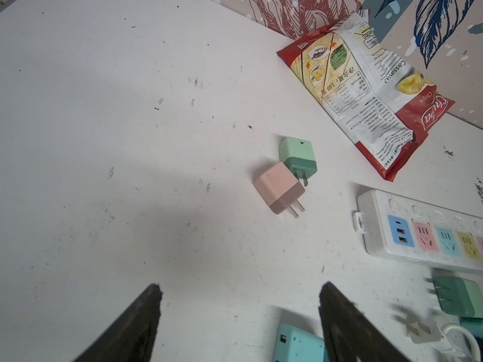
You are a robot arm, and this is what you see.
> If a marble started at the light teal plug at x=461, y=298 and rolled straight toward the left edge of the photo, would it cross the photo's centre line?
Yes.
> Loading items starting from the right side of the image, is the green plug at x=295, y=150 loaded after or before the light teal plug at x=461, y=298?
After.
